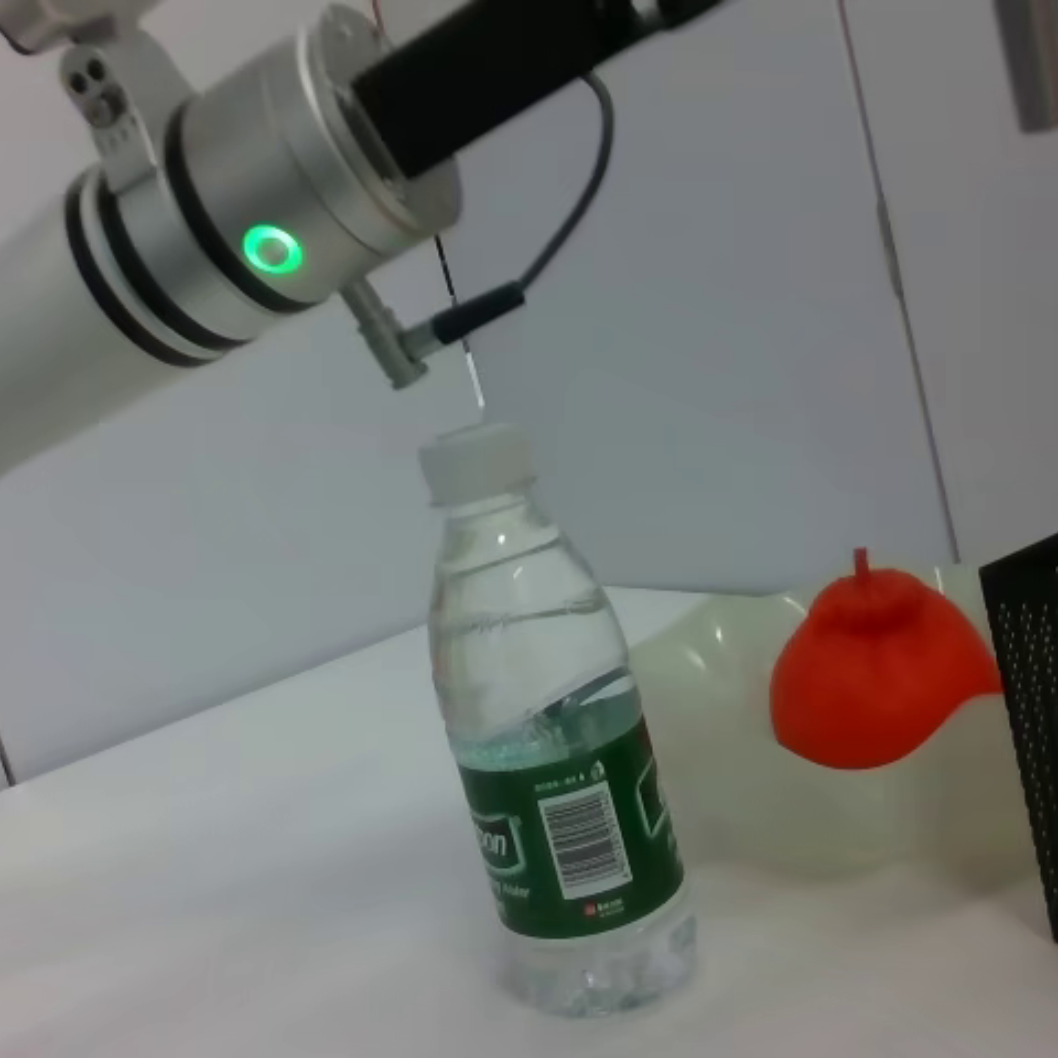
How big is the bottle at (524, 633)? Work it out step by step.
Physical span ~ 17.5 cm
Edge pixels: (475, 429), (616, 1010)
Span in the image = sqrt((616 - 475)**2 + (1010 - 429)**2) = 598 px
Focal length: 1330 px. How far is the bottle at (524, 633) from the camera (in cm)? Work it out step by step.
Distance = focal length * physical span / span in the image = 1330 * 17.5 / 598 = 38.9 cm
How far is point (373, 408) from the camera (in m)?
0.969
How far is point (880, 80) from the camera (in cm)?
63.6
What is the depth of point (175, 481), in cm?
90.1
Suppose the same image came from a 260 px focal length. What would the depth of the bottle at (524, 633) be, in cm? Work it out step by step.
Distance = focal length * physical span / span in the image = 260 * 17.5 / 598 = 7.6 cm
